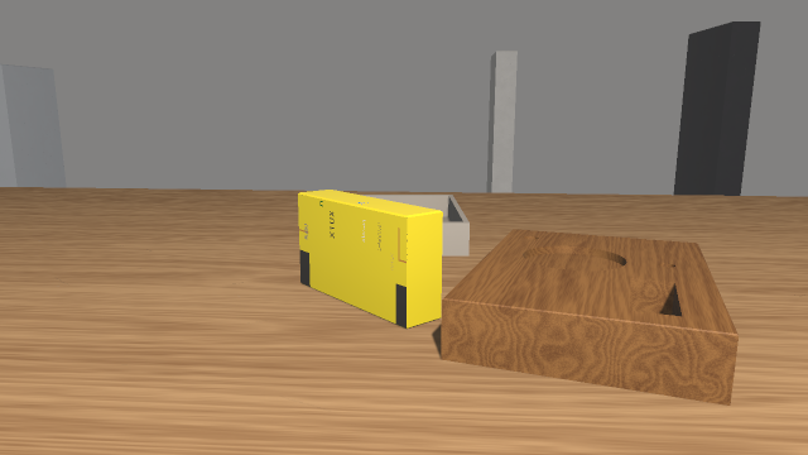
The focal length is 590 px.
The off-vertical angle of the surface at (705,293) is 90 degrees.
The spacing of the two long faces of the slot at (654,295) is 18mm.
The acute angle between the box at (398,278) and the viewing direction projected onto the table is 40 degrees.
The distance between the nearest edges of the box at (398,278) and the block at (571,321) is 14mm.
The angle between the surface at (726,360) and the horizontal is 90 degrees.
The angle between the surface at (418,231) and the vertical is 0 degrees.
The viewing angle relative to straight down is 78 degrees.
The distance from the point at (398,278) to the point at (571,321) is 84mm.
